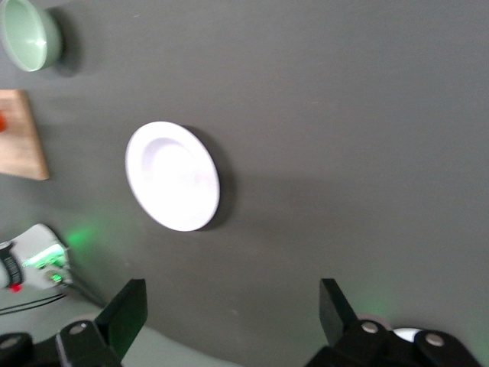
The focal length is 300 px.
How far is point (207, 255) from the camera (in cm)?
63.8
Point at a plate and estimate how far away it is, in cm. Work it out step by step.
Pixel: (170, 168)
Edge pixels: (146, 124), (198, 228)
Span in pixels = √((198 - 146)² + (228 - 124)²) = 116 px
Physical span ≈ 21.9 cm
Depth = focal length · physical span / span in pixels = 300 · 21.9 / 116 = 56.6 cm
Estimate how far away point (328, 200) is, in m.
0.471
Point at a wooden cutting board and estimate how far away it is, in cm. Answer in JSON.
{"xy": [21, 152], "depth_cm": 82.0}
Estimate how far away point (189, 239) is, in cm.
64.7
